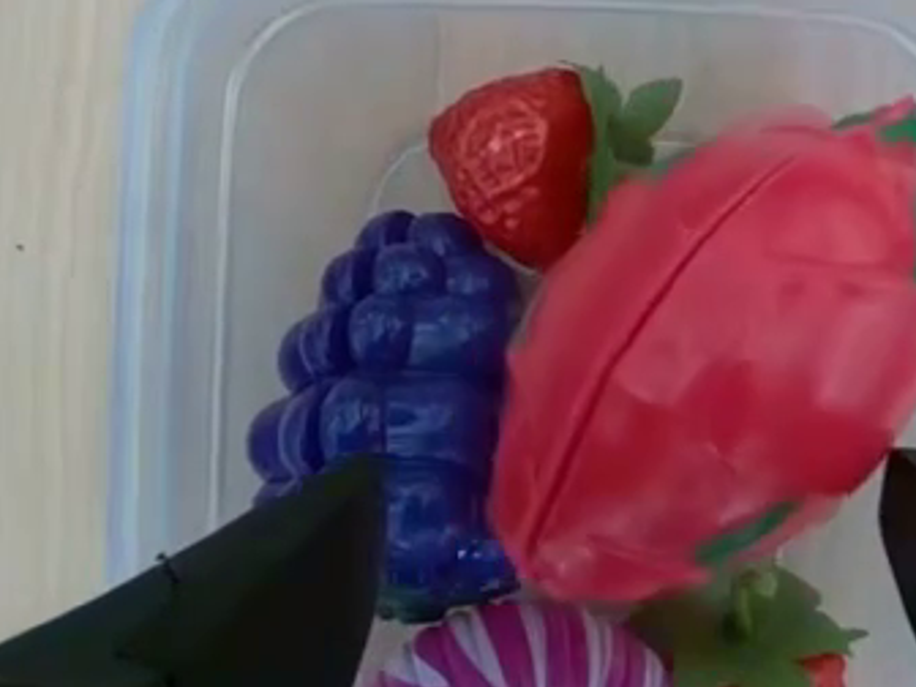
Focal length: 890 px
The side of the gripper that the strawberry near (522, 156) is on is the left.
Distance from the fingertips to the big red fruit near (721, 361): 2 cm.
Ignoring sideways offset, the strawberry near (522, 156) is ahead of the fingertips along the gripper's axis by 4 cm.
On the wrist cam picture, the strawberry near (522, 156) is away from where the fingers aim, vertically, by 3 cm up.
